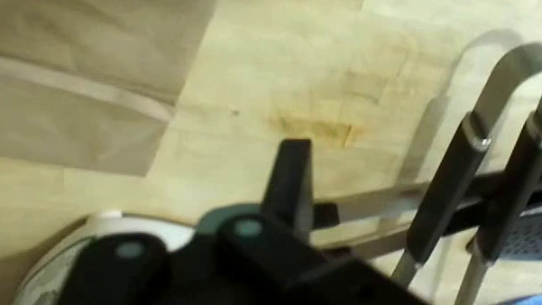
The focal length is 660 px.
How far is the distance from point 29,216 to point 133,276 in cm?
41.4

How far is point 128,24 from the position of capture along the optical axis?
1.232 ft

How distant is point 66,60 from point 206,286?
0.30 meters

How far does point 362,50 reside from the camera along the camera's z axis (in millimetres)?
393

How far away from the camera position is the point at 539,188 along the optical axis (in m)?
0.47

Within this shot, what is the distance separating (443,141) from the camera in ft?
1.50

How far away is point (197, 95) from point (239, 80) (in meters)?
0.03

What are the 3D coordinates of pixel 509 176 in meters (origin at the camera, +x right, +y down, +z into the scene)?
(0.160, 0.017, 0.430)

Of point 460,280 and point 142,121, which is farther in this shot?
point 460,280

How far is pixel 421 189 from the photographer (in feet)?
1.62

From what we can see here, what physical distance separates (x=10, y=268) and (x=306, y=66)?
0.943 ft

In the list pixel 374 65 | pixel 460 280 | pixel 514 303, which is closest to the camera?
pixel 374 65

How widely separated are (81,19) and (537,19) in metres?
0.26

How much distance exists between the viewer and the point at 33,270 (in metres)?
0.50

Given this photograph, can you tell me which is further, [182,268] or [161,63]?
[161,63]

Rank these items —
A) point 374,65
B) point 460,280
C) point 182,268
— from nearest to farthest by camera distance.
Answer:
point 182,268, point 374,65, point 460,280

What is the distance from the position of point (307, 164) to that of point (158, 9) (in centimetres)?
24.7

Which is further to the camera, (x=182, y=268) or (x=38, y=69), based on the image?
(x=38, y=69)

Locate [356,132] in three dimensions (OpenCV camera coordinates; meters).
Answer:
(0.059, -0.014, 0.447)

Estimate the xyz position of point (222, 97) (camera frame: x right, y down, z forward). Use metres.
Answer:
(-0.029, -0.035, 0.418)

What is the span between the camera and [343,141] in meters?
0.45

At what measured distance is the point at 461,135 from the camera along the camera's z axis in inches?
15.72

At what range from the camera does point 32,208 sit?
488mm
